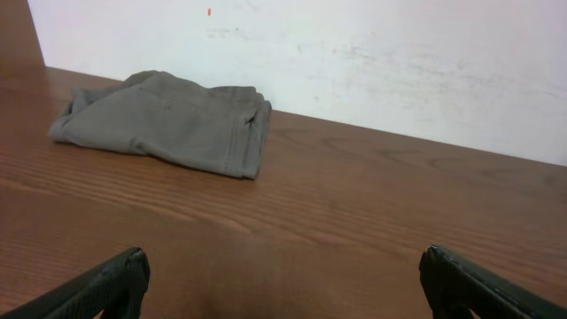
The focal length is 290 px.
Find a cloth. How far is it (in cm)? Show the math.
Location: (172, 120)
Opposite edges: (73, 98), (265, 136)
Size in pixels = √((265 - 73)² + (136 - 98)²) = 196 px
Physical size ≈ 28.6 cm
Distance from the camera = focal length × physical size / size in pixels = 290 × 28.6 / 196 = 42.3 cm
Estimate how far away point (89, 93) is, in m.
0.44
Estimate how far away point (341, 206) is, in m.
0.38
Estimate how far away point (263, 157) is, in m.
0.45
